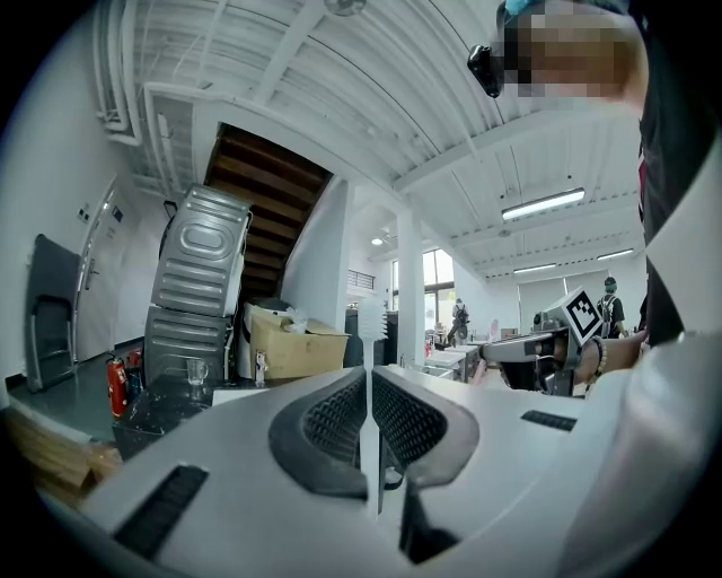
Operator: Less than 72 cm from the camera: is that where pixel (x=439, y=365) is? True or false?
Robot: False.
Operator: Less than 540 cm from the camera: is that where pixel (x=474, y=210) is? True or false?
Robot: True.
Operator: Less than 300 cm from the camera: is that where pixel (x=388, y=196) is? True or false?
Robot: True.
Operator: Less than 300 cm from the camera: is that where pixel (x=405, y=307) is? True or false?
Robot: True.
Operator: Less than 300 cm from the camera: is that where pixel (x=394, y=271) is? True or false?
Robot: False.
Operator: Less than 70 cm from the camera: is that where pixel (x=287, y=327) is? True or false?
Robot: False.
